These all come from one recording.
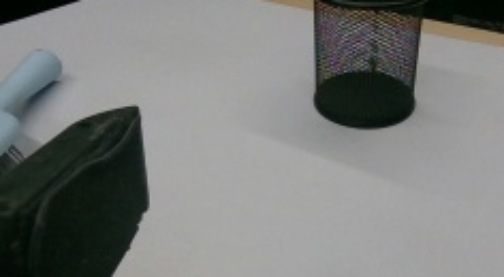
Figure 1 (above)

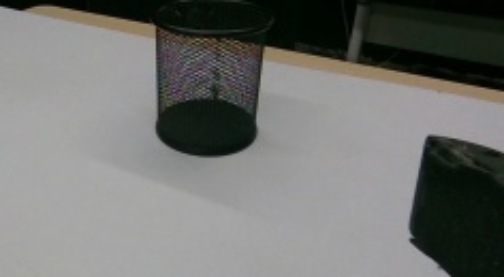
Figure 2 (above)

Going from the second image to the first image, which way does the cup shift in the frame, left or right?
right
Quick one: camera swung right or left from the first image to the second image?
right
